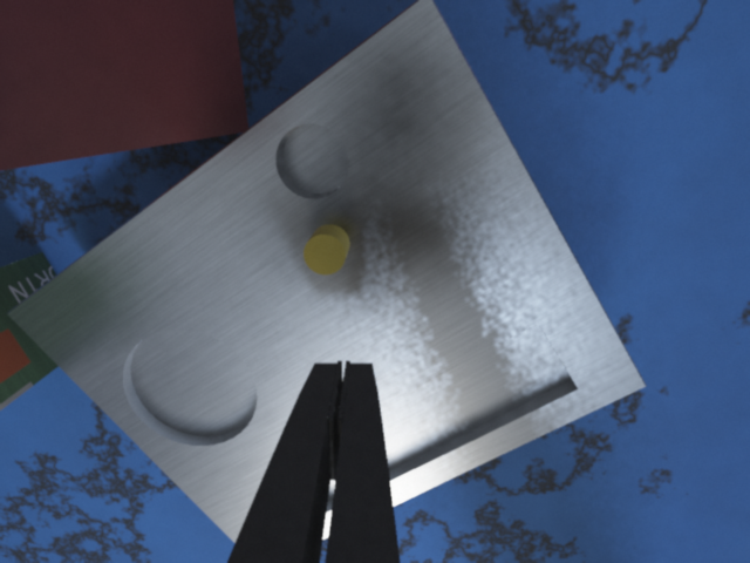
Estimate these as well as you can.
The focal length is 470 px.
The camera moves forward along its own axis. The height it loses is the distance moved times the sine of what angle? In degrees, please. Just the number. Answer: 69
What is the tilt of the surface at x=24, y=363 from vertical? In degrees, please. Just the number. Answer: 0
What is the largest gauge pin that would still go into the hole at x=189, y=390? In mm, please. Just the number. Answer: 51
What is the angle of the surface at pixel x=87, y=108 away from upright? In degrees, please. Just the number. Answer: 0
